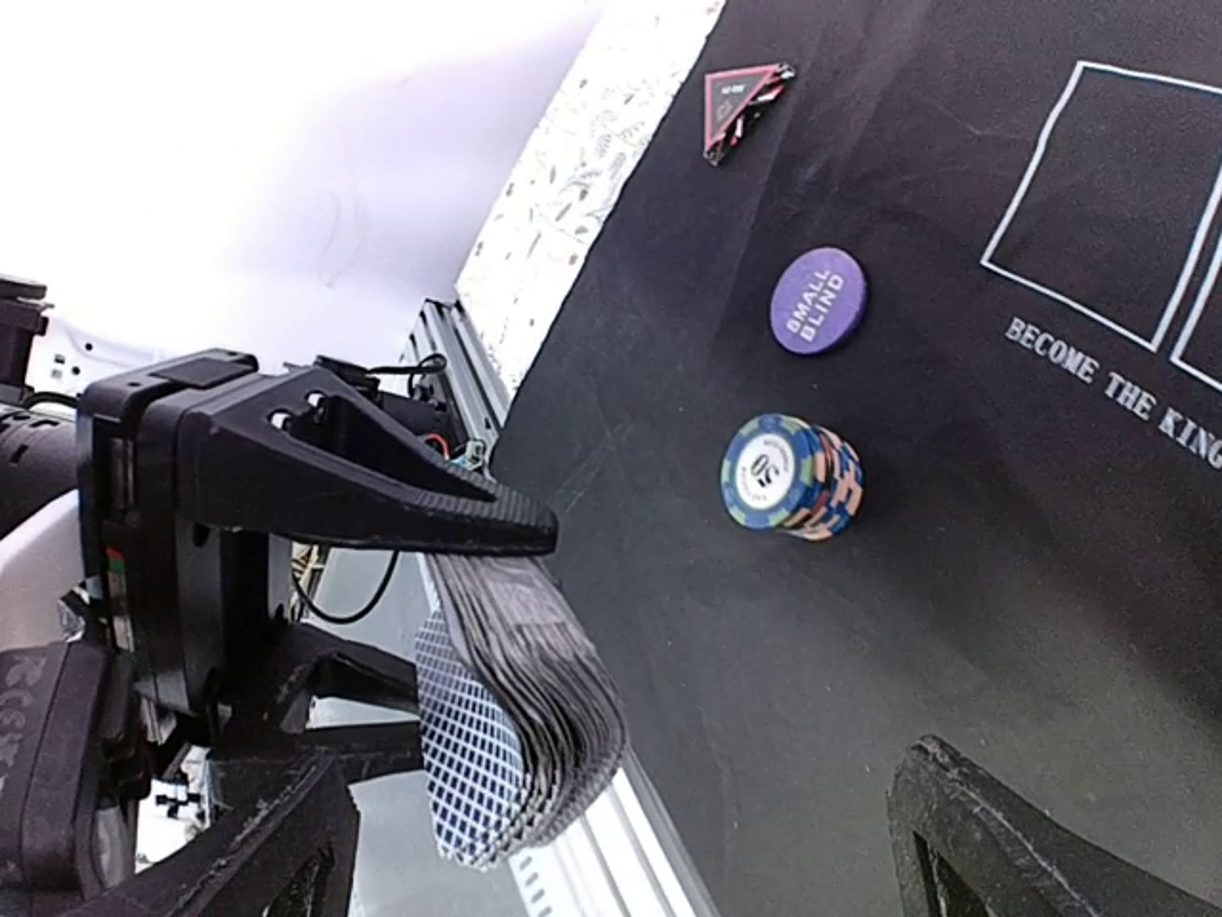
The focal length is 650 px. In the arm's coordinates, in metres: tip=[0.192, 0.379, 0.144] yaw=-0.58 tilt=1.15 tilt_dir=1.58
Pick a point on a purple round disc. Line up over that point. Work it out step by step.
Purple round disc: pixel (821, 291)
Spot straight below the gripper: (963, 728)
Error right in the image ~ -0.023 m
Error up in the image ~ 0.172 m
Image right, in the arm's axes = (cos(yaw), sin(yaw)) = (cos(-0.58), sin(-0.58)) = (0.836, -0.548)
Image up, in the arm's axes = (-sin(yaw), cos(yaw)) = (0.548, 0.836)
Move = error right * image right + error up * image up = -0.023 * (0.836, -0.548) + 0.172 * (0.548, 0.836) = (0.075, 0.156) m
New position = tip + move = (0.192, 0.379) + (0.075, 0.156) = (0.267, 0.535) m
Length of the move = sqrt(0.075**2 + 0.156**2) = 0.173 m
Lined up before moving (within 0.02 m)? 0.173 >= 0.02, so no
